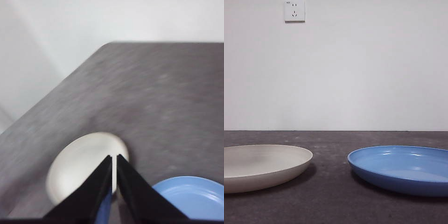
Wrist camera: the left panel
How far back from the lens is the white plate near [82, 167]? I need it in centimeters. I'd estimate 51.9 centimetres.
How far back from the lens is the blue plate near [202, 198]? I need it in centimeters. I'd estimate 36.9 centimetres.
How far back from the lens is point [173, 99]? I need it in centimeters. I'd estimate 57.9 centimetres.
